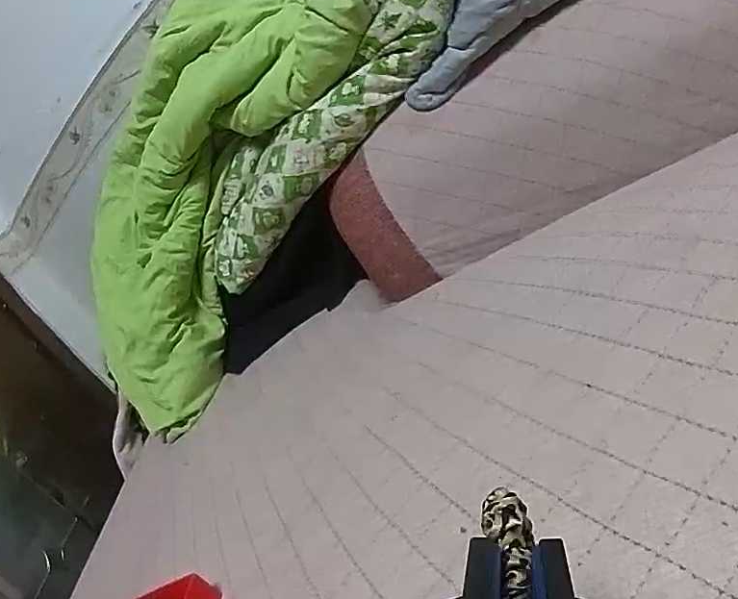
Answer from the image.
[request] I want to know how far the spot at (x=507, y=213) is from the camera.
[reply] The camera is 60.1 centimeters from the spot at (x=507, y=213).
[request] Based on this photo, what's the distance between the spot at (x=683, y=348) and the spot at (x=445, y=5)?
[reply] Looks like 45.7 centimeters.
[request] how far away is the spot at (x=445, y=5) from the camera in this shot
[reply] It's roughly 57.5 centimeters from the lens.
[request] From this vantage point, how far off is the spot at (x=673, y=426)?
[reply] 25.2 centimeters, roughly.
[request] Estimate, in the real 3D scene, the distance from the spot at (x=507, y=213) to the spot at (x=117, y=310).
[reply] It comes to 59.6 centimeters.
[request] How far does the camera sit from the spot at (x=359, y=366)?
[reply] 58.2 centimeters.
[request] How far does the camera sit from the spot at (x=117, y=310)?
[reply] It's roughly 85.8 centimeters from the lens.
